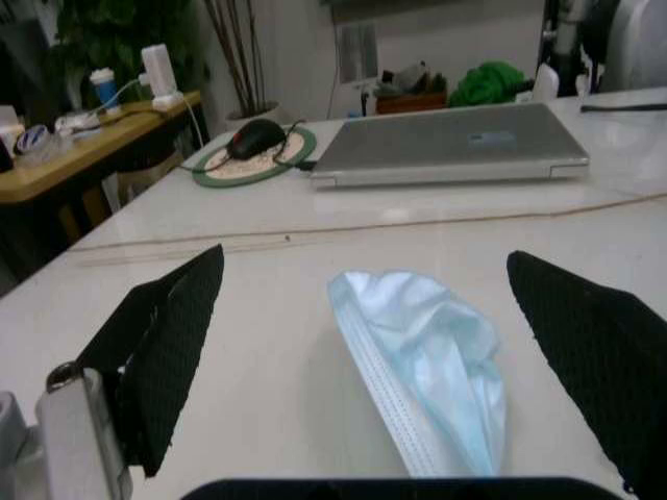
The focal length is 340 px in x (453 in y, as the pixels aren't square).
closest to cam between the spot at (525, 138) and the spot at (509, 419)? spot at (509, 419)
Which is at less depth: the spot at (264, 64) or the spot at (585, 466)? spot at (585, 466)
What depth would a depth sensor at the camera report for the spot at (354, 110), in centimeters? Roughly is fine. 224
Is the distance from the camera to the spot at (178, 381) smaller than the distance from the camera to the spot at (293, 272)? Write 1 for yes and 0 for no. 1
Please determine how far apart the spot at (264, 64) and the spot at (525, 138) are. Use centimeters. Roughly is fine. 223
